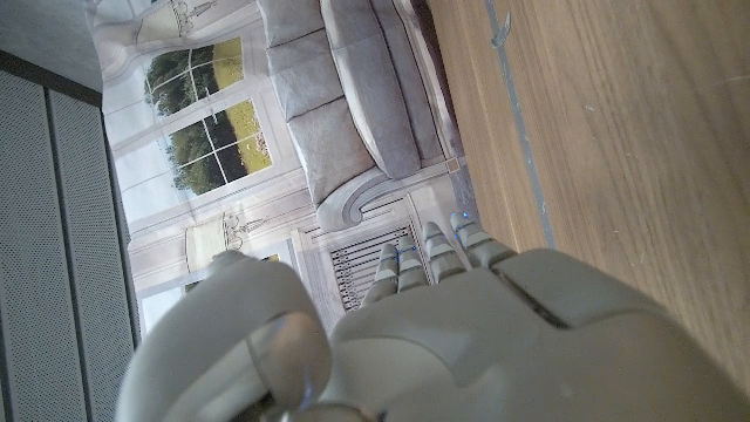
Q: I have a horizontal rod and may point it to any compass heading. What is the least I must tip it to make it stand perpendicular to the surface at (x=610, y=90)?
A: 90°
